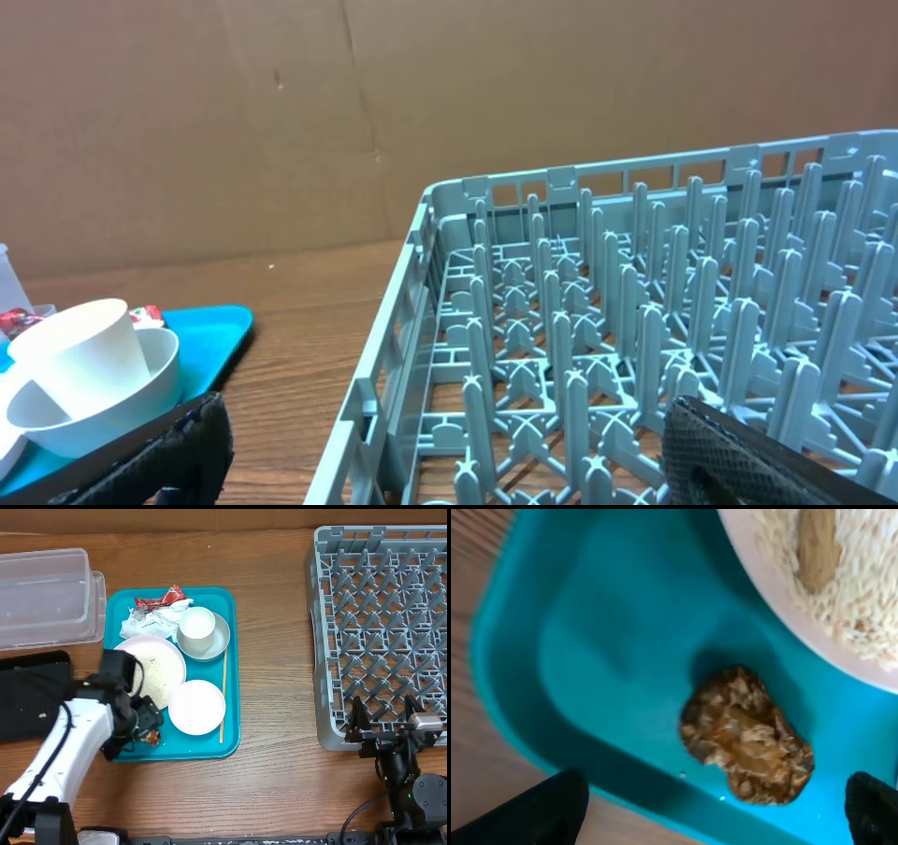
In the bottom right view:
Aligning the TCP with the food scrap @ <746, 735> requires a shift to the right.
Aligning the TCP with the teal tray @ <593, 644> requires a shift to the left.
Measured along the approach axis, the fingertips are short of the teal tray @ <593, 644> by 0.039 m.
The remaining forward travel before the fingers are even with the food scrap @ <746, 735> is 0.021 m.
